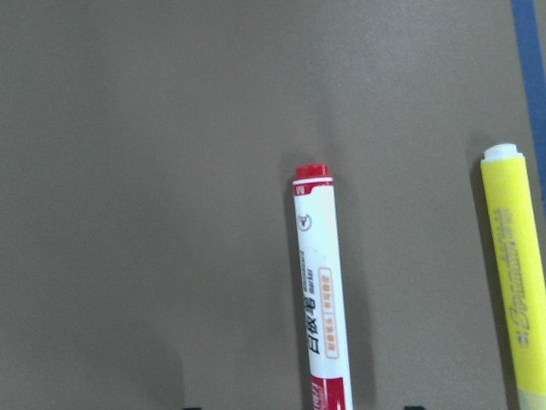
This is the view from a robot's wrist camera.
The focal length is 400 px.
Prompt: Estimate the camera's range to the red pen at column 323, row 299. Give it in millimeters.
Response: 151 mm.

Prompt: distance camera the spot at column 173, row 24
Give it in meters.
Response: 0.165 m.

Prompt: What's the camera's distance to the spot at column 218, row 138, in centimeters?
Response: 16.5 cm.

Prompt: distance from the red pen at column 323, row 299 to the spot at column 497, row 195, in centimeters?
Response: 8.3 cm.

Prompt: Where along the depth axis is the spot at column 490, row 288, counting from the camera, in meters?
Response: 0.168 m.

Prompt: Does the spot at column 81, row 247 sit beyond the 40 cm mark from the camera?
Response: No.

